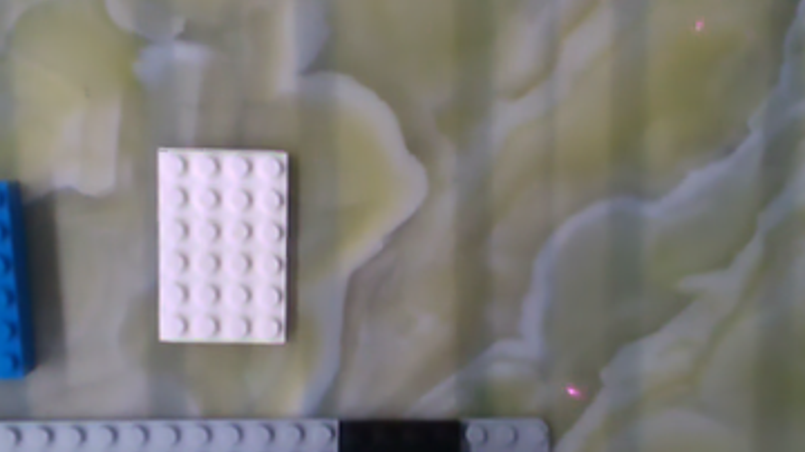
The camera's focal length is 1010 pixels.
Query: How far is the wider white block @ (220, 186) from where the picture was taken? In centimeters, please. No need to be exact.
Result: Depth: 25 centimeters.
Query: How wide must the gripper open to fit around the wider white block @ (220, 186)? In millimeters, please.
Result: Looks like 32 millimeters.
